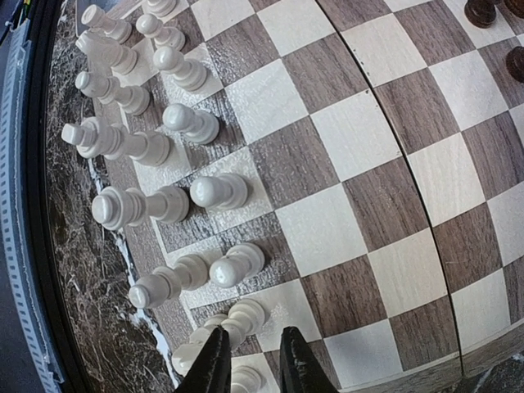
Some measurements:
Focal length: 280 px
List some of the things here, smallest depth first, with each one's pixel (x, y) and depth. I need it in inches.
white chess piece: [114, 208], 3.5 in
white chess piece: [94, 137], 3.6 in
white chess piece: [223, 191], 4.1 in
wooden chessboard: [377, 145], 4.1 in
white chess piece: [242, 261], 4.2 in
white chess piece: [149, 25], 4.3 in
white chess piece: [246, 317], 4.3 in
white chess piece: [197, 126], 4.5 in
white chess piece: [245, 379], 4.5 in
white chess piece: [93, 16], 4.6 in
white chess piece: [190, 272], 4.6 in
white chess piece: [190, 75], 4.7 in
white chess piece: [107, 51], 4.8 in
white chess piece: [133, 100], 5.1 in

